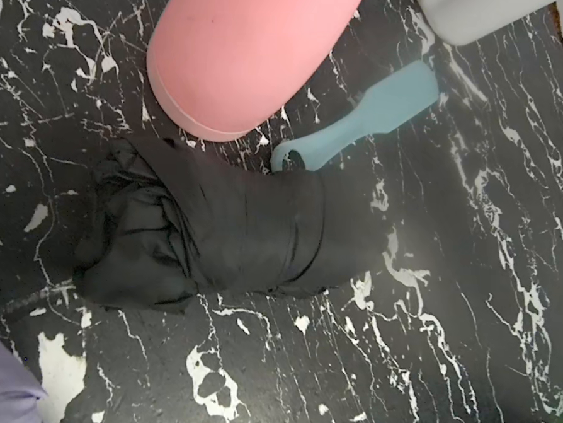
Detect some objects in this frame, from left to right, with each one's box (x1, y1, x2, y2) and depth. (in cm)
1. black rolled cloth: [75, 135, 385, 312], 17.4 cm
2. light blue plastic spatula: [271, 60, 440, 172], 32.0 cm

